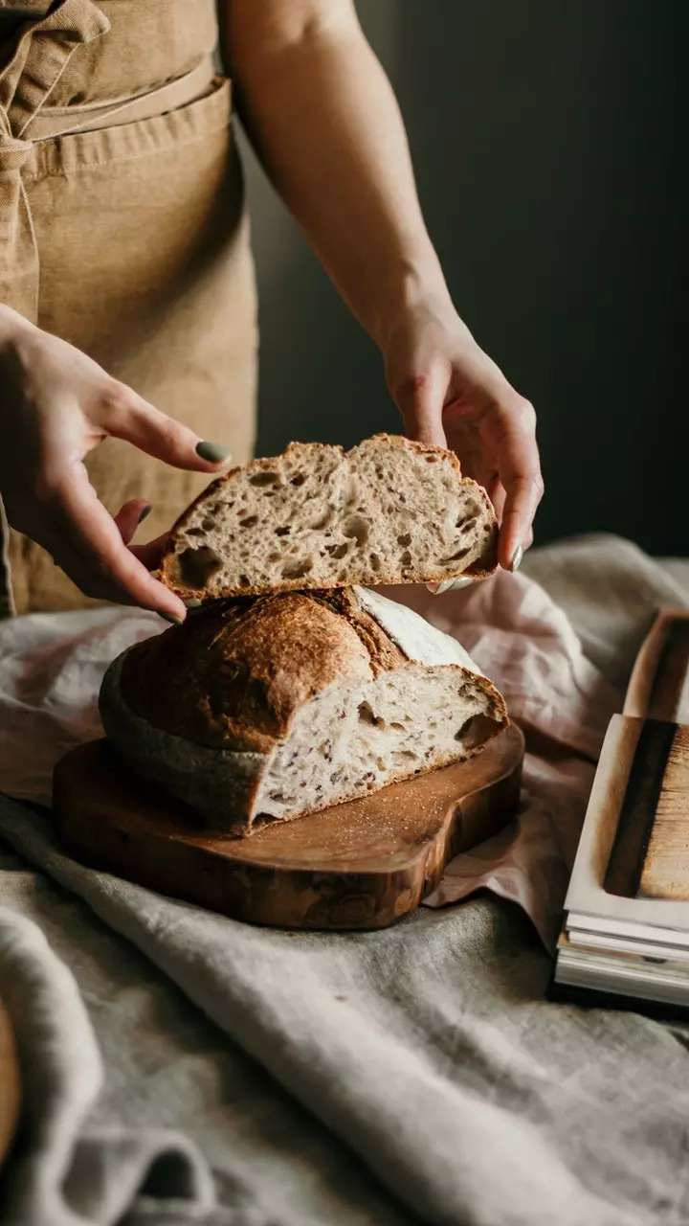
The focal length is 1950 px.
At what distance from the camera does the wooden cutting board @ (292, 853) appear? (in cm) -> 95.4 centimeters, roughly.
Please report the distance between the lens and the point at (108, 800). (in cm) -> It's roughly 99.4 centimeters from the lens.
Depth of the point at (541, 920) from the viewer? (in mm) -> 953 millimeters or so.
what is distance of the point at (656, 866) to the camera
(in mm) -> Approximately 924 millimeters.
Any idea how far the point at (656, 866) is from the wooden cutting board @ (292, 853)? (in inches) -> roughly 6.9 inches
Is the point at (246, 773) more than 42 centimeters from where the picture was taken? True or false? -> true
